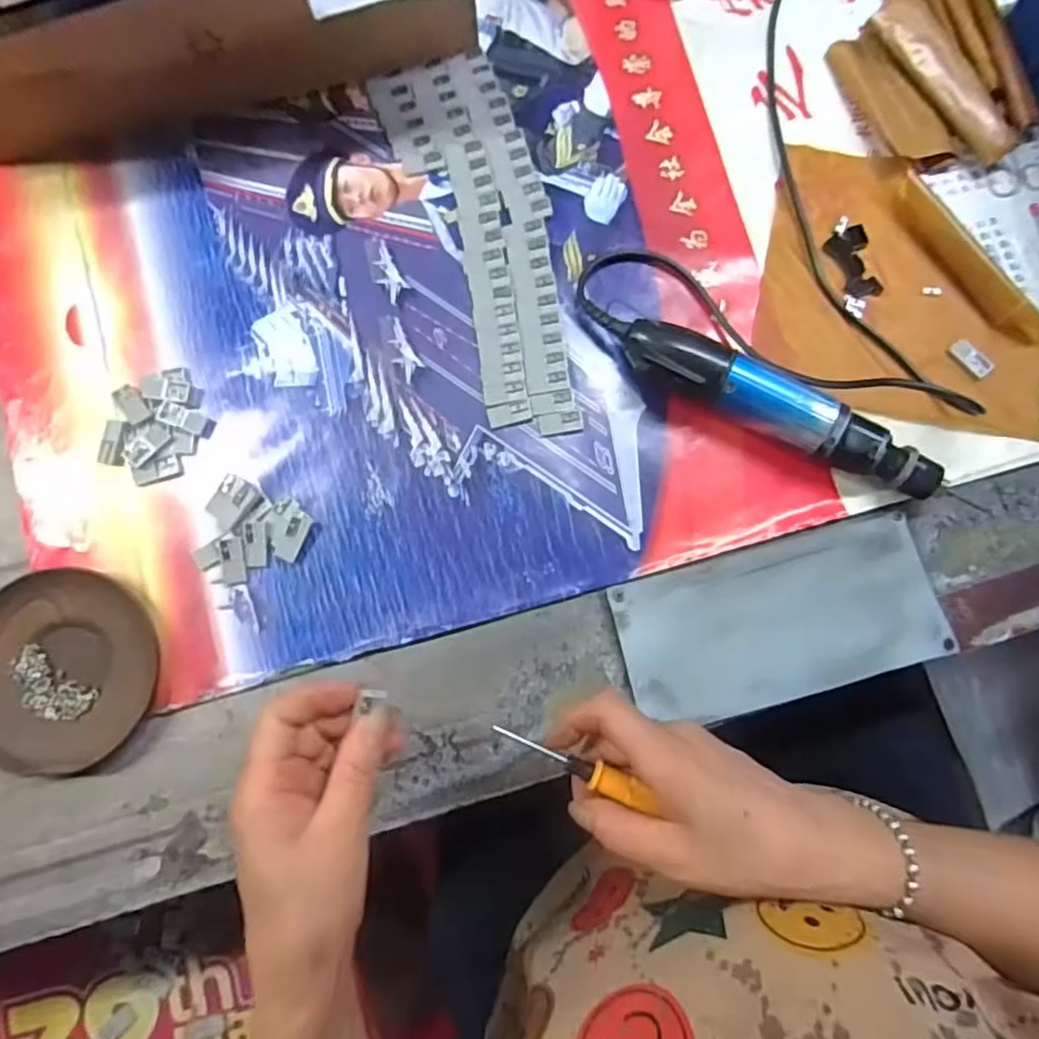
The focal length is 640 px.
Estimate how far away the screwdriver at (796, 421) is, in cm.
40.5
